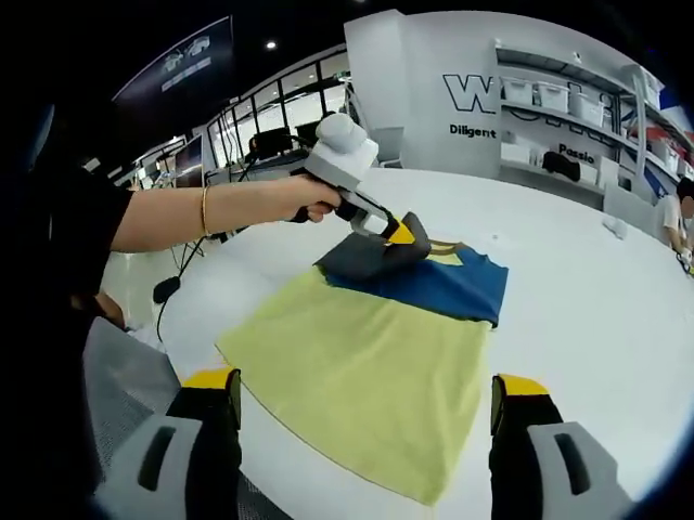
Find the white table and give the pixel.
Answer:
(585, 303)

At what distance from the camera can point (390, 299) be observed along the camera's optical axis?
1.127ft

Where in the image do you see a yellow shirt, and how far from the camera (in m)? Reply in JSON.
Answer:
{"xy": [357, 358], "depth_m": 0.270}

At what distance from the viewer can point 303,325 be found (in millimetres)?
322

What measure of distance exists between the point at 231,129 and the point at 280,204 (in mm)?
6221

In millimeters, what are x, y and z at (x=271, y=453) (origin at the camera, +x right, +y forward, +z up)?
(-95, 175, -195)

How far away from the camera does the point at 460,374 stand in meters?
0.226

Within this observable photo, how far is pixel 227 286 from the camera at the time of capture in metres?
0.434

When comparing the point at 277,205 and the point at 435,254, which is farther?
the point at 435,254

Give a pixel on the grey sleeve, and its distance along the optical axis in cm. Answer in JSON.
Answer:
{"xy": [362, 255], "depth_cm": 44.6}

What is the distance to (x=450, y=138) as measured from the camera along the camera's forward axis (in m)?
2.112

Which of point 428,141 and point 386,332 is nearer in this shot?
point 386,332

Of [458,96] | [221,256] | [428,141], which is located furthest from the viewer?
[428,141]

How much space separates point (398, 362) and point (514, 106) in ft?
6.899

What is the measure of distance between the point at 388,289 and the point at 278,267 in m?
0.248

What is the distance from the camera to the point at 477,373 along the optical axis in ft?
0.723

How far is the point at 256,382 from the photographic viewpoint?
0.250 metres

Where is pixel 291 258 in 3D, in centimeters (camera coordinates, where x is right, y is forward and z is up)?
(-15.2, 48.8, 3.0)

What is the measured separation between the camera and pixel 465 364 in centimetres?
23.4

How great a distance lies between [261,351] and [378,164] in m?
2.155
